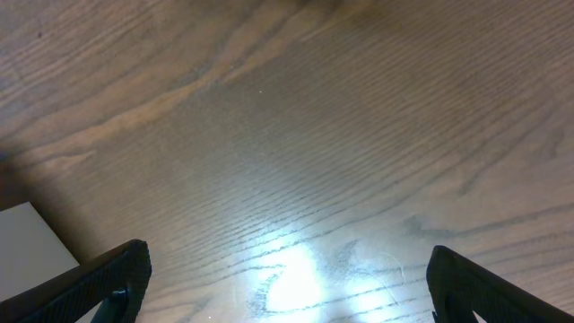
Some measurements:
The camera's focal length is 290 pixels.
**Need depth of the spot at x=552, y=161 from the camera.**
Looks like 243 millimeters.

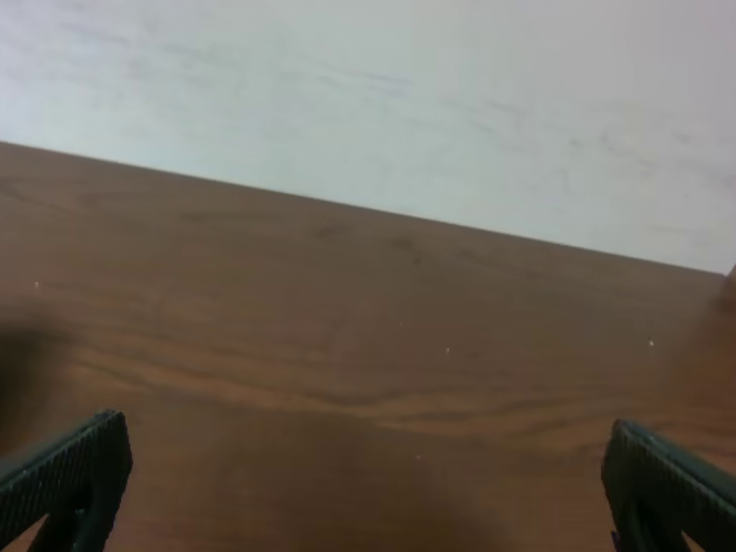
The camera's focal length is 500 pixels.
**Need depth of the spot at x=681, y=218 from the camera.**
Looks like 638 millimeters.

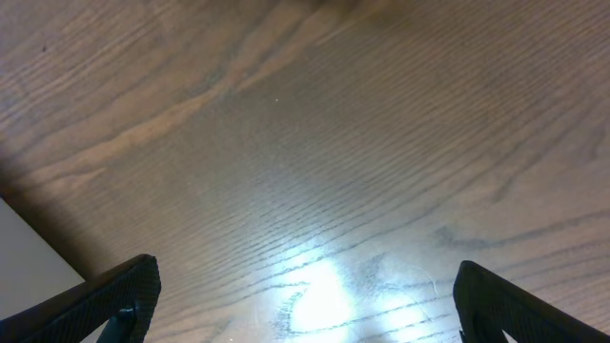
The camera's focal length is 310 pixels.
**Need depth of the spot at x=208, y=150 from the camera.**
Looks like 269 millimeters.

